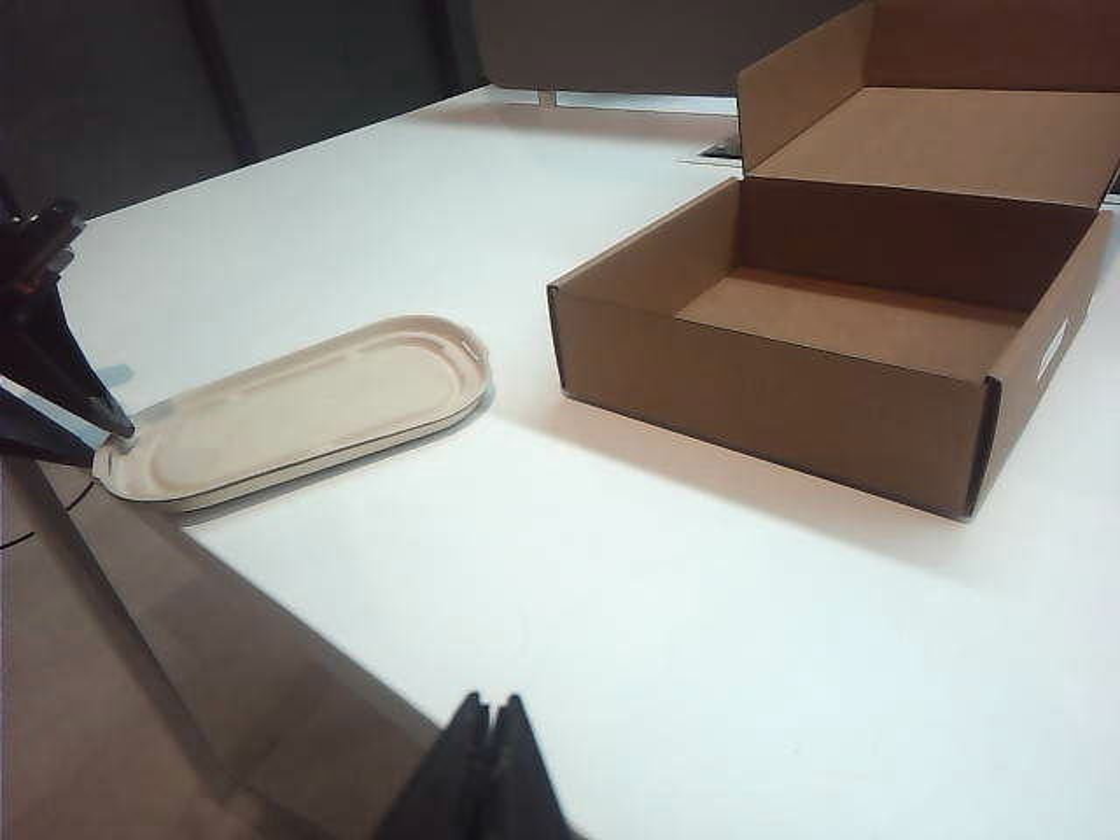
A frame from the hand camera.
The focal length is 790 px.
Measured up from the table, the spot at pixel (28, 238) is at 12 centimetres.
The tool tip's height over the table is 14 centimetres.
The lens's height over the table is 22 centimetres.
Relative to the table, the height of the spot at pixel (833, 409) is 4 centimetres.
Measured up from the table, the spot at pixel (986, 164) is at 6 centimetres.
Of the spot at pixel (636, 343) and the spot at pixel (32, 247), the spot at pixel (32, 247) is higher.
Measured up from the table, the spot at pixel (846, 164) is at 6 centimetres.
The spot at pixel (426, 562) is 0 centimetres above the table.
